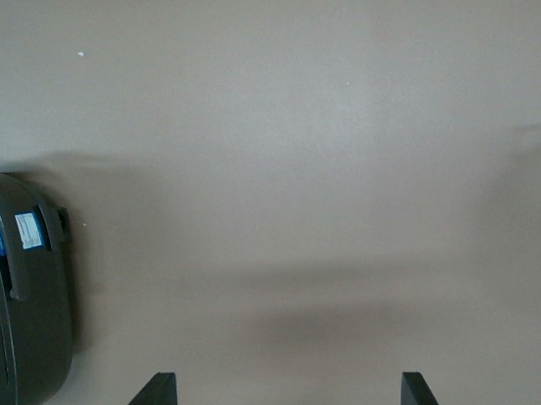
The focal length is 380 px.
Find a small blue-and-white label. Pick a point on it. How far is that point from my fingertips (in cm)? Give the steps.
Where the fingertips would meet: at (289, 381), depth ≈ 16.4 cm
Small blue-and-white label: at (28, 230), depth ≈ 47.6 cm
Ahead = object depth - fingertip depth = 47.6 - 16.4 = 31.2 cm
Right of the fingertips ≈ -35.0 cm
Down from the fingertips ≈ -7.1 cm
Straight-line distance = √(ahead² + right² + down²) = √(31.2² + (-35.0)² + (-7.1)²) = 47.4 cm
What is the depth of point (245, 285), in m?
0.580
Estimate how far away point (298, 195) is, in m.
0.557
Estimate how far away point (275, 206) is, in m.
0.560
